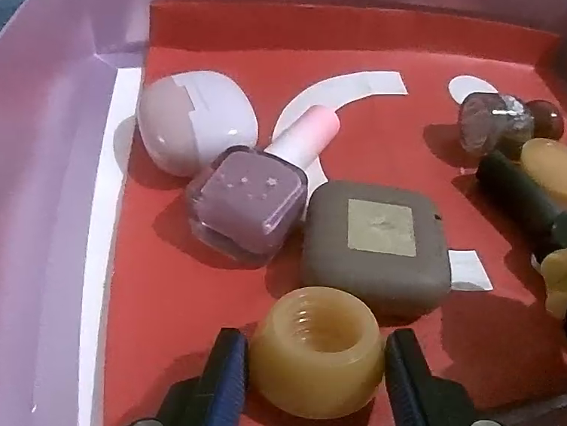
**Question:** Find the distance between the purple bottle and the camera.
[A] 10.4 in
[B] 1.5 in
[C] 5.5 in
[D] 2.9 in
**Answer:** C

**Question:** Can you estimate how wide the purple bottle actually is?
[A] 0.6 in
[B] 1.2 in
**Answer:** B

